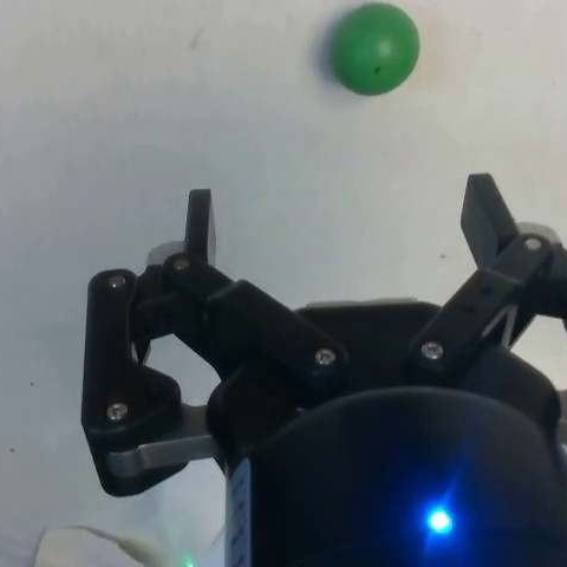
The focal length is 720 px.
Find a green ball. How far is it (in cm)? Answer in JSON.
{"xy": [375, 40], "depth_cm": 34.2}
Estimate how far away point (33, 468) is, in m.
0.627
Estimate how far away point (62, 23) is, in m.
0.384
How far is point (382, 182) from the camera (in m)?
0.431
